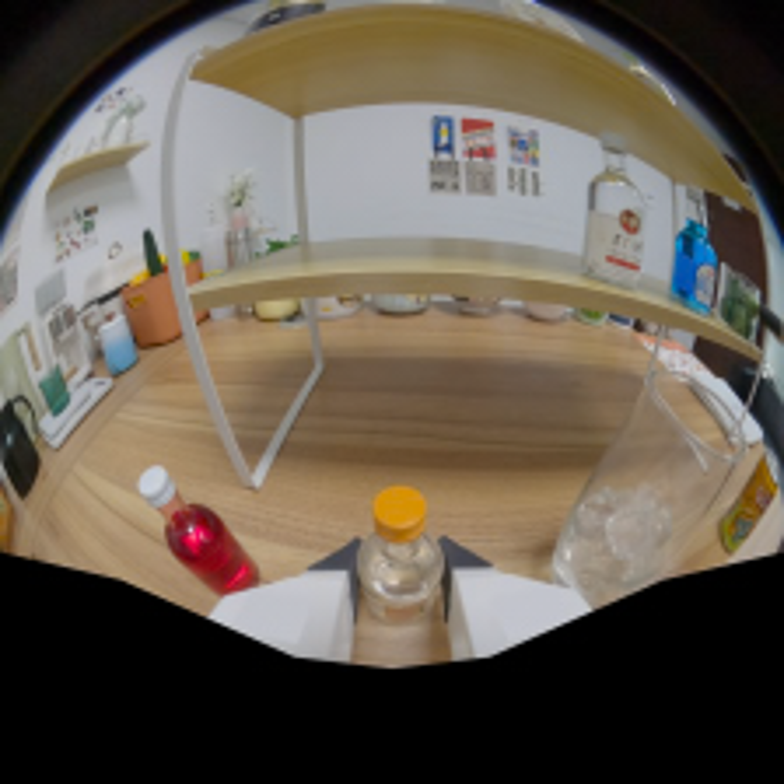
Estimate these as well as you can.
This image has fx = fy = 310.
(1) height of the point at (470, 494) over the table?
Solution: It's 0.0 centimeters up.
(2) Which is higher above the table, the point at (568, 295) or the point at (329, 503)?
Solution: It's the point at (568, 295).
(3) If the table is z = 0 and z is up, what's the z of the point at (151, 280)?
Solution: Its height is 14.8 centimeters.
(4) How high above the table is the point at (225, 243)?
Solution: It's 17.2 centimeters up.
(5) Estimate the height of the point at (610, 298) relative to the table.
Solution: Its height is 15.5 centimeters.
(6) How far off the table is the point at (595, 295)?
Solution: It's 15.5 centimeters up.
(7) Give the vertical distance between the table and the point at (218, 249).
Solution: It's 16.2 centimeters up.
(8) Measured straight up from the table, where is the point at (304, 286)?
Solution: It's 15.3 centimeters up.
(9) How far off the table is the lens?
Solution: It's 18.2 centimeters up.
